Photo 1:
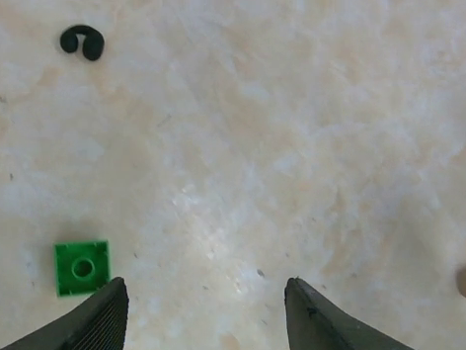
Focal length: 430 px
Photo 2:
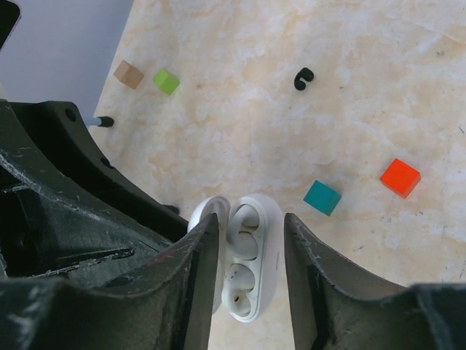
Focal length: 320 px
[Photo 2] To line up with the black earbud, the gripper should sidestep right.
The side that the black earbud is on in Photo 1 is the left.
